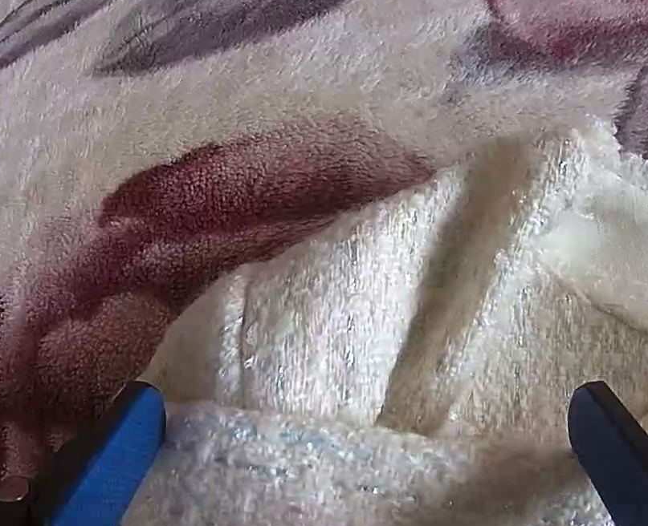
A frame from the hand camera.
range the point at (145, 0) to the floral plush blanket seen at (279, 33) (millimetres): 105
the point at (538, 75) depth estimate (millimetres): 185
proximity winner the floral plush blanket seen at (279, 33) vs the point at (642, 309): point at (642, 309)
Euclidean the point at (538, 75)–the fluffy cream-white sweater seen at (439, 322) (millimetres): 123
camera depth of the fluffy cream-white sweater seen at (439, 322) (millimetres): 135
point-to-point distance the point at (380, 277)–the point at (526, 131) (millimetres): 95
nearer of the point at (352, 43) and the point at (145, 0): point at (352, 43)
